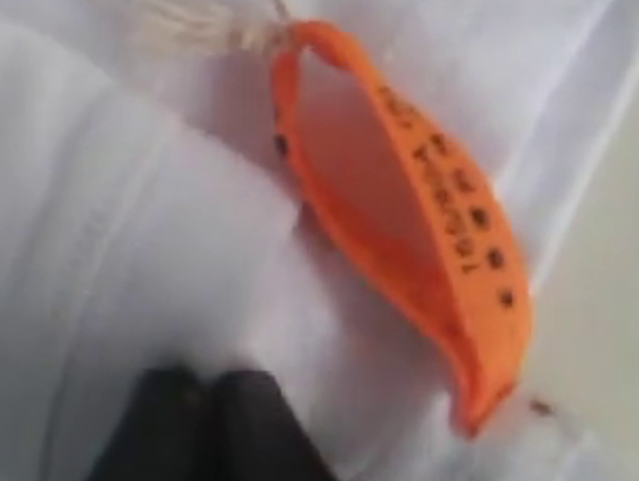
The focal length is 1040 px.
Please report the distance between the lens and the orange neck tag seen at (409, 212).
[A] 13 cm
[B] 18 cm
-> A
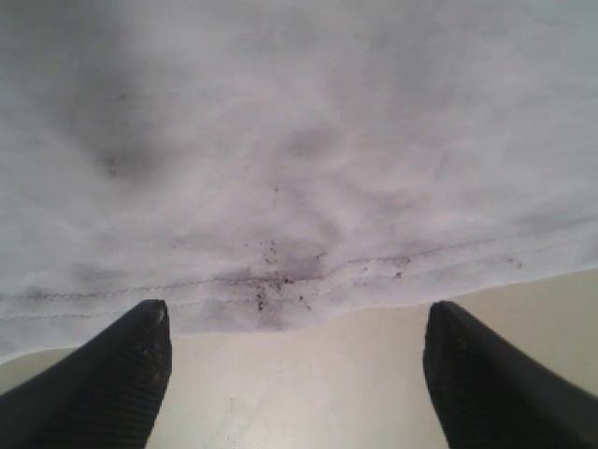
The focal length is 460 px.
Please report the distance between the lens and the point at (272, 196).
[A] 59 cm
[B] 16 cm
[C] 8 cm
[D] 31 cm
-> B
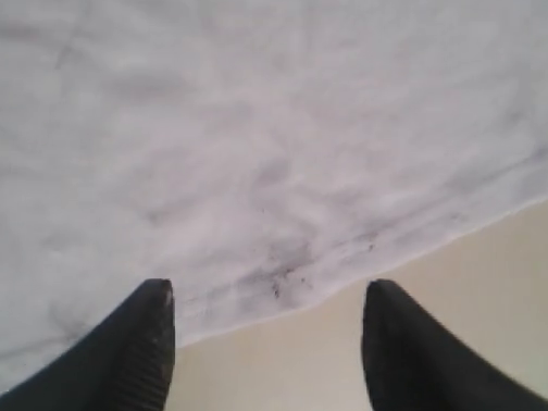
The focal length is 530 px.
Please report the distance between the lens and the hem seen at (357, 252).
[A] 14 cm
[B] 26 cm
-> B
